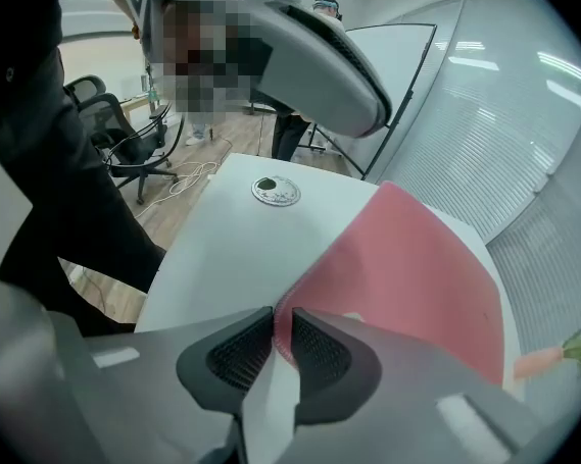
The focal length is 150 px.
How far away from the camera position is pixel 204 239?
5.54 inches

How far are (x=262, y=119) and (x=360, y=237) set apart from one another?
12.034 feet

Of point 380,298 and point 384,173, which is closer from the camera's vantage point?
point 380,298

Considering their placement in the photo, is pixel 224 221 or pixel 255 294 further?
pixel 224 221

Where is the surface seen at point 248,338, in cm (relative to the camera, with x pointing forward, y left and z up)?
(7.5, 2.3, -6.0)

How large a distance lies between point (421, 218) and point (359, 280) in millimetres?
233

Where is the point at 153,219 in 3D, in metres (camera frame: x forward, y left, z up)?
(0.981, 1.086, 0.102)

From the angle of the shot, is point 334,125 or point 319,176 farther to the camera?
point 319,176

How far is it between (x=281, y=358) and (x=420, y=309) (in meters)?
0.162

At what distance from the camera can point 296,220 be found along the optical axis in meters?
0.182

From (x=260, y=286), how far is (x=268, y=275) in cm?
1.1

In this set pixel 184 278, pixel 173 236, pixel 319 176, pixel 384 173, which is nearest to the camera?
pixel 184 278

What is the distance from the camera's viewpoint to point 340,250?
166 mm

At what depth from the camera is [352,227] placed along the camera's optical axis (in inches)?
7.62

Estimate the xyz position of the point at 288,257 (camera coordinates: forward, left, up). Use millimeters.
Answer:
(150, 2, -25)

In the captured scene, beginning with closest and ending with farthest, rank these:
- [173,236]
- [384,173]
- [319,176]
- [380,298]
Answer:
[380,298] → [319,176] → [173,236] → [384,173]

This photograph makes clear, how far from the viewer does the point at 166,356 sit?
0.078 m

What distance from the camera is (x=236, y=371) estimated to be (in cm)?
6.3

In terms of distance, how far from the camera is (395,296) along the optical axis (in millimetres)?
142

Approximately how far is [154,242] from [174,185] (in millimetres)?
656

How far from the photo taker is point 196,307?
0.335ft

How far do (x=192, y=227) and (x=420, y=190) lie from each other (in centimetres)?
140.5

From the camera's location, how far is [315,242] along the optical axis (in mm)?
169
